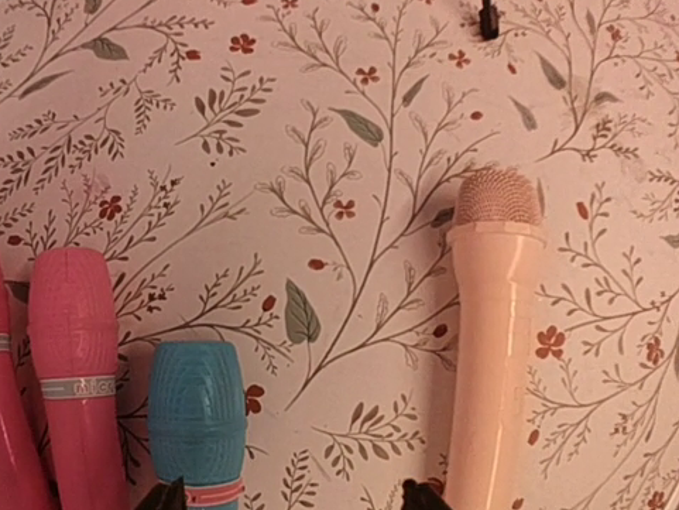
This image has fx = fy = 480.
Estimate the distance from the camera to the point at column 161, row 280. (in m) Digits only.
0.235
What depth would a depth sensor at the camera report for the point at column 599, row 277? (in m) Digits only.
0.254
Compute the depth of the point at column 164, row 273 in camera coordinates. (in m) Digits only.
0.236
Where along the depth axis is the point at column 321, row 438, counting from the camera? (in m) Digits only.
0.222
What's the depth of the point at column 610, row 315 in this frame? (in m) Digits only.
0.249
From the camera, how far is the point at column 407, row 226? (in m) Digits only.
0.252
please estimate depth for the point at column 462, row 160
(in m) Digits only.
0.264
